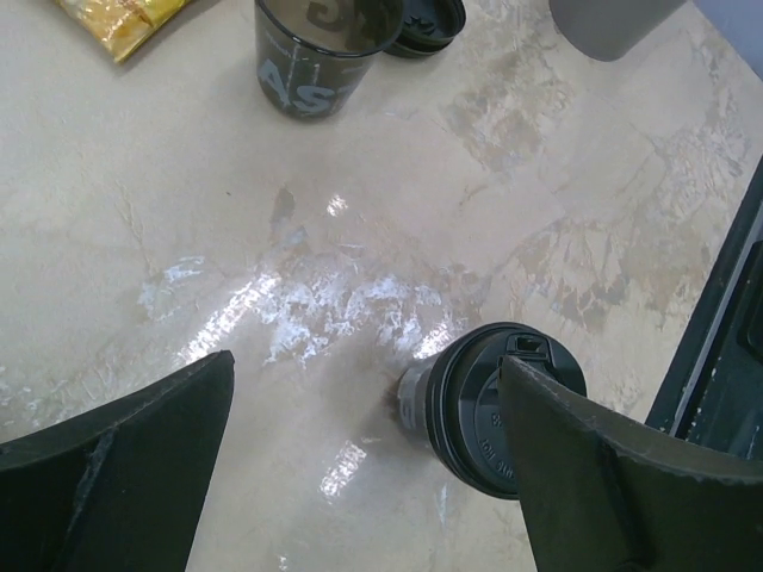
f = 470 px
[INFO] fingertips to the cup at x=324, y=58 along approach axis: 0.182 m
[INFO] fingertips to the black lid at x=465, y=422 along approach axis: 0.016 m
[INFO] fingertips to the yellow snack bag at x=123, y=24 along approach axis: 0.233 m
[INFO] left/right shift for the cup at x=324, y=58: 0.026 m left
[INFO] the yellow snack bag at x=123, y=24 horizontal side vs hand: Left
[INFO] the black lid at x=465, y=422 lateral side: Right
